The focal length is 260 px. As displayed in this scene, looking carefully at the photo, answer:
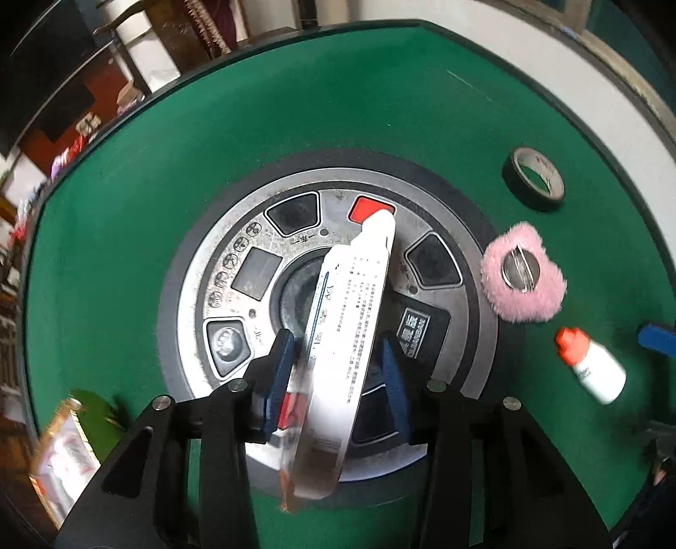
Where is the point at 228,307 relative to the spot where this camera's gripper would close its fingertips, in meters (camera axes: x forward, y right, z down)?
(0.016, -0.063, -0.017)

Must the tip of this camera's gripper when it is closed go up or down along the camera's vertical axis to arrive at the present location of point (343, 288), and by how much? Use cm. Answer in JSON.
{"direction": "up", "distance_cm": 3.0}

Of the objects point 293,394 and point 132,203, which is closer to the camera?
point 293,394

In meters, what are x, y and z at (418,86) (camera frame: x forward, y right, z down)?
(0.217, 0.091, -0.206)

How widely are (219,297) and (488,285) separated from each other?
156 mm

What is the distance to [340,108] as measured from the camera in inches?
8.07

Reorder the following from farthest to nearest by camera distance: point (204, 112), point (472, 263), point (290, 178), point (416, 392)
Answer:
1. point (204, 112)
2. point (290, 178)
3. point (472, 263)
4. point (416, 392)

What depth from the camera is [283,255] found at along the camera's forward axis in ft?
0.508

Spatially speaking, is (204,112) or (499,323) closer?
(499,323)

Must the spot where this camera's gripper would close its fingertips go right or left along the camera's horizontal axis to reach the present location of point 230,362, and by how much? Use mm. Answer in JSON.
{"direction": "left", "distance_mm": 59}

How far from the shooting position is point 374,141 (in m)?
0.186

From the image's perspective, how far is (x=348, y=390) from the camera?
0.092 m

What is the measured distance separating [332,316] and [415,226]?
8.5 cm

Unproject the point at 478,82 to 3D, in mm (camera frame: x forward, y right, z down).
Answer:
(226, 182, -248)

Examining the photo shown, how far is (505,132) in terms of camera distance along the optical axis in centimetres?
18.9

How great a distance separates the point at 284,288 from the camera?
14.8cm

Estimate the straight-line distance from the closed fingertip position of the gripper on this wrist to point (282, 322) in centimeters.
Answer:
3.2

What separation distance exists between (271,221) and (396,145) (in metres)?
0.113

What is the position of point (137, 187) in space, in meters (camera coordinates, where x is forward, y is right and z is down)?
(0.196, -0.198, -0.090)

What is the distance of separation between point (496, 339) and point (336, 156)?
165 mm

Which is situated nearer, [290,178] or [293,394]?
[293,394]

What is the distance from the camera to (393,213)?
16.0cm

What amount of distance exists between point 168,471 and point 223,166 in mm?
210

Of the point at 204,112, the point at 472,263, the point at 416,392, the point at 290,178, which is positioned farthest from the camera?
the point at 204,112

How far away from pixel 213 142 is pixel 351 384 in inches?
9.16

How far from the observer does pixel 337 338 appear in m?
0.102

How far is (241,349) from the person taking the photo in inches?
5.41
